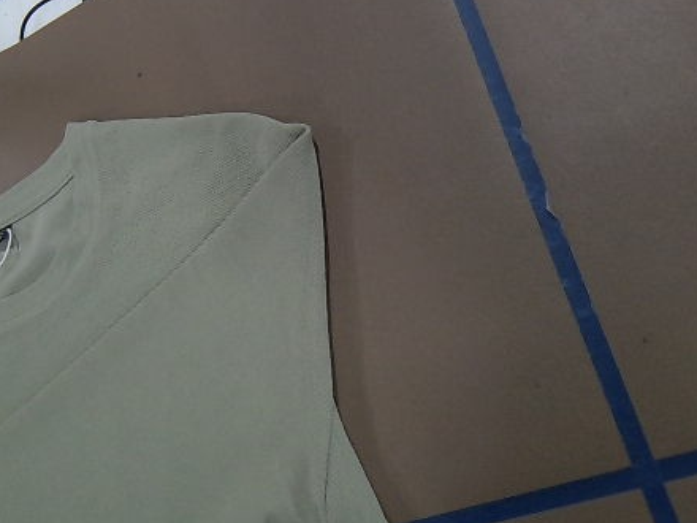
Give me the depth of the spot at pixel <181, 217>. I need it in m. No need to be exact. Approximately 0.46 metres.
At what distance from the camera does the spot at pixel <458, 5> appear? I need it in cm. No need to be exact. The spot at pixel <458, 5> sits about 41 centimetres away.
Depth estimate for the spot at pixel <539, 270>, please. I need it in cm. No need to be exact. 38 centimetres.
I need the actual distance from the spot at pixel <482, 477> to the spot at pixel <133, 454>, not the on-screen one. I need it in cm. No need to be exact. Close to 21 centimetres.
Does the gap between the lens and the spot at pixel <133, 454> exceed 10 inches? yes
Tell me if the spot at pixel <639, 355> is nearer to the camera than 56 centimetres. yes
